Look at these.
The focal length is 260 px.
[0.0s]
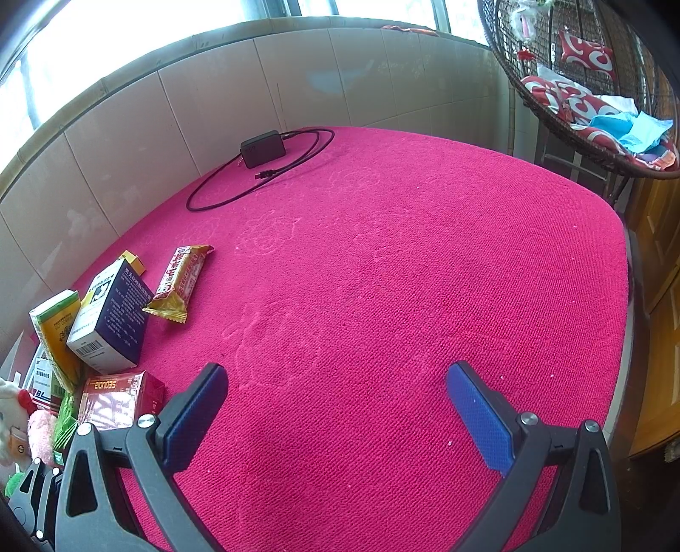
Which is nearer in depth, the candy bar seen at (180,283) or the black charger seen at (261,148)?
The candy bar.
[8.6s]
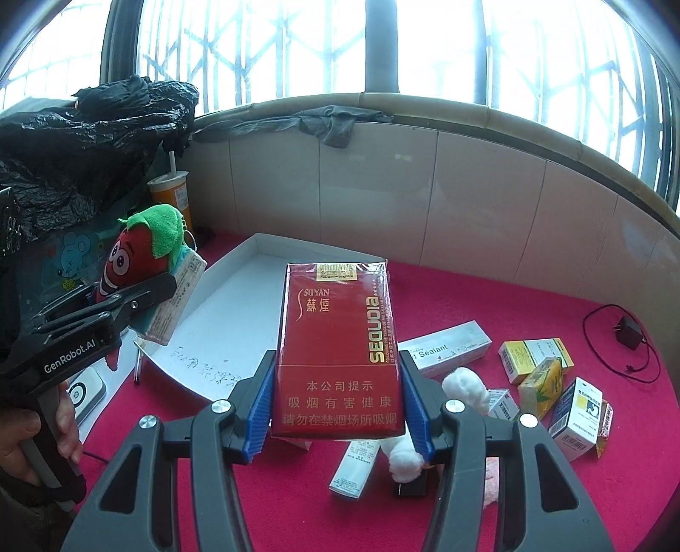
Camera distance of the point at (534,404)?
201 millimeters.
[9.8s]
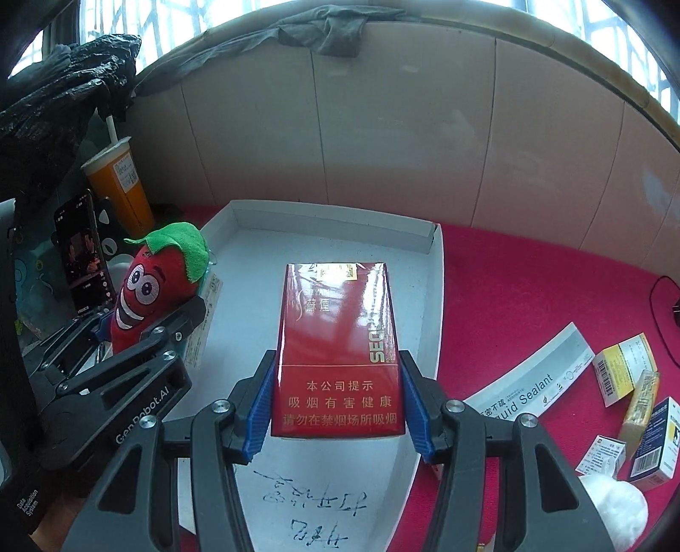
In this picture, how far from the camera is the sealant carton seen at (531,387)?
140 millimeters.
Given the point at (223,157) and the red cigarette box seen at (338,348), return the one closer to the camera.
The red cigarette box seen at (338,348).
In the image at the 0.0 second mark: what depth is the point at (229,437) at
110 millimeters.
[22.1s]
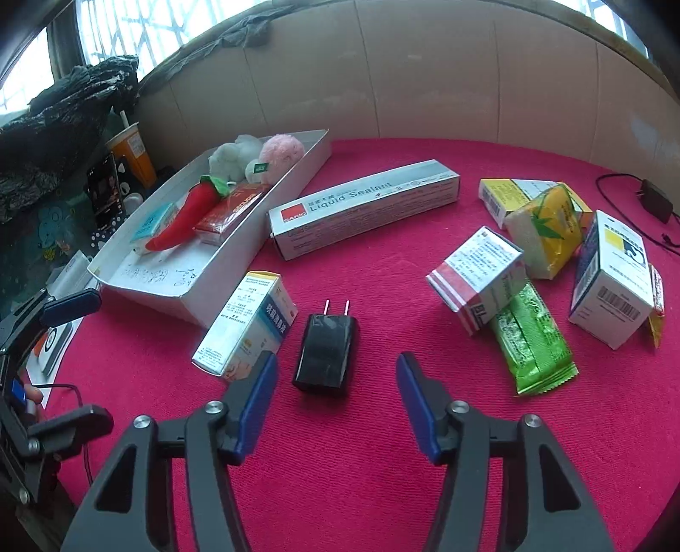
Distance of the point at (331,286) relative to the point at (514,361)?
131 millimeters.
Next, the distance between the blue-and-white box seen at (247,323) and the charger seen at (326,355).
46 millimeters.
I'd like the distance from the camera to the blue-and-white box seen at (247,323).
135 millimeters.
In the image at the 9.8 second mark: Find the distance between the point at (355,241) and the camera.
292 millimeters.
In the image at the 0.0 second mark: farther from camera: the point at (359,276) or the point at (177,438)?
The point at (359,276).
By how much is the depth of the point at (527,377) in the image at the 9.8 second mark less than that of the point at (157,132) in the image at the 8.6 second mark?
155 millimeters.
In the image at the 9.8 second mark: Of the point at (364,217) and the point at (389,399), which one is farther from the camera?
The point at (364,217).
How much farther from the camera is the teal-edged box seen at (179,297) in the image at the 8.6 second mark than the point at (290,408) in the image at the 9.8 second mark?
72 millimeters.
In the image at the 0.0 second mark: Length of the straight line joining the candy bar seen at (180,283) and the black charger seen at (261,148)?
272 millimeters.
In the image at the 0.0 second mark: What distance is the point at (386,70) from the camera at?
549 millimeters.
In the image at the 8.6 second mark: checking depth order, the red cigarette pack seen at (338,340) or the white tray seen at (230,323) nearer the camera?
The red cigarette pack.
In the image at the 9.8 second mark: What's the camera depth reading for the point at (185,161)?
334 millimeters.
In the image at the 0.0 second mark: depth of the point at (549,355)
97 millimeters.
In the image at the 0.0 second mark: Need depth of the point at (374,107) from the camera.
600 millimeters.
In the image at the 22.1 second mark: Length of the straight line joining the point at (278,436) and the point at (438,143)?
409 millimeters.
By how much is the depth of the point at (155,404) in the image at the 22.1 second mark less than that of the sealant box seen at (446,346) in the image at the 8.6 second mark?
138 millimeters.
